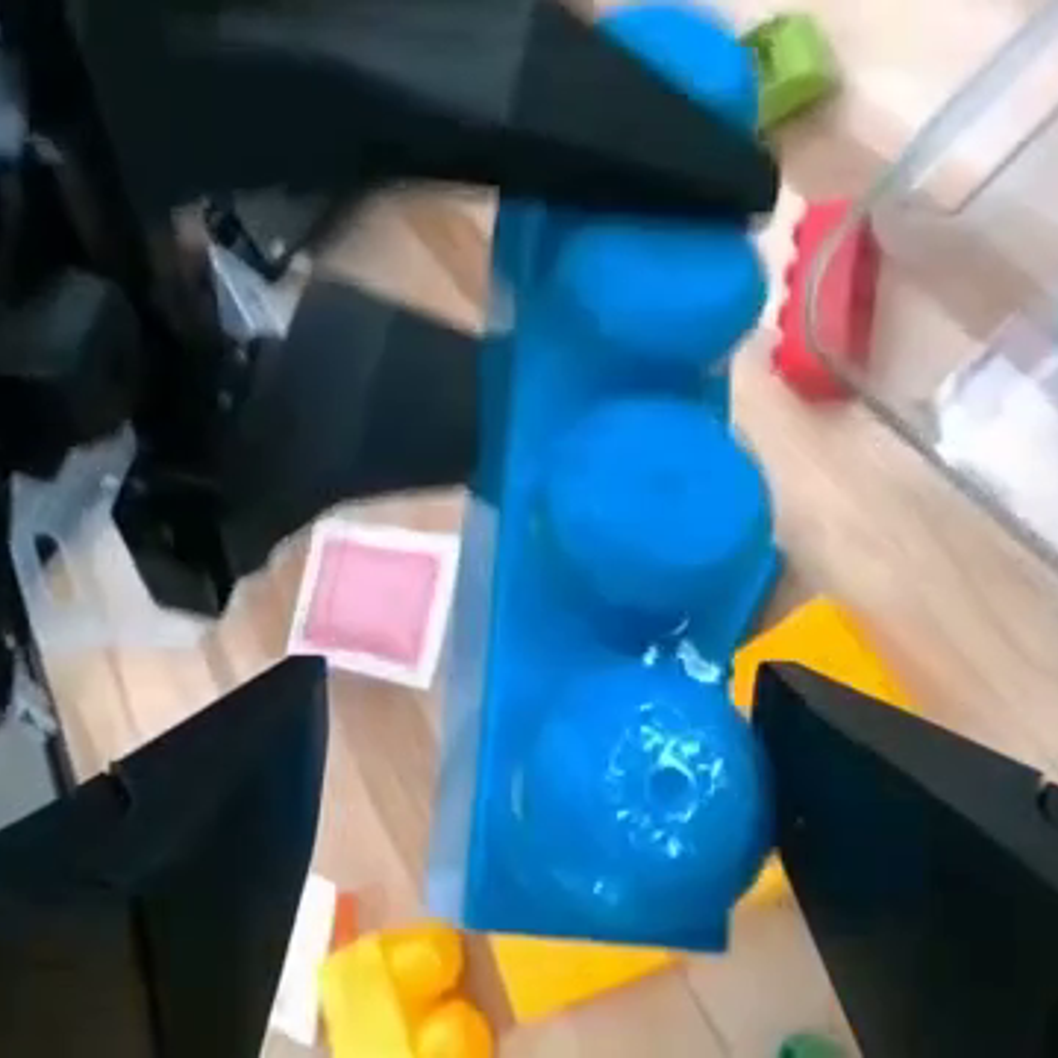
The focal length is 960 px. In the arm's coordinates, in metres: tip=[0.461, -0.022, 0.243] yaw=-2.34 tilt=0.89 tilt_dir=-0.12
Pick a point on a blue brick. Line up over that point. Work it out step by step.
Blue brick: pixel (606, 806)
Where the gripper would land: (546, 696)
Gap right in the picture ≈ 0.011 m
Gap up in the picture ≈ -0.013 m
Picture right, in the arm's axes = (cos(yaw), sin(yaw)) = (cos(-2.34), sin(-2.34)) = (-0.696, -0.718)
Picture up, in the arm's axes = (-sin(yaw), cos(yaw)) = (0.718, -0.696)
Move = gap right × picture right + gap up × picture up = 0.011 × (-0.696, -0.718) + (-0.013) × (0.718, -0.696) = (-0.017, 0.001) m
New position = tip + move = (0.461, -0.022) + (-0.017, 0.001) = (0.444, -0.021) m
Length of the move = √((-0.017)² + 0.001²) = 0.017 m
Lined up before moving (within 0.02 m)? 0.017 < 0.02, so yes
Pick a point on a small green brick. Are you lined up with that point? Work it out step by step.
Small green brick: pixel (815, 86)
Where the gripper would land: (546, 696)
Gap right in the picture ≈ -0.011 m (as if seen from straight overhead; perspective puts the point's pixel right of the landing spot)
Gap up in the picture ≈ 0.265 m
Picture right, in the arm's axes = (cos(yaw), sin(yaw)) = (cos(-2.34), sin(-2.34)) = (-0.696, -0.718)
Picture up, in the arm's axes = (-sin(yaw), cos(yaw)) = (0.718, -0.696)
Move = gap right × picture right + gap up × picture up = -0.011 × (-0.696, -0.718) + 0.265 × (0.718, -0.696) = (0.198, -0.177) m
New position = tip + move = (0.461, -0.022) + (0.198, -0.177) = (0.659, -0.199) m
Length of the move = √(0.198² + (-0.177)²) = 0.266 m
Lined up (within 0.02 m)? 0.266 ≥ 0.02, so no
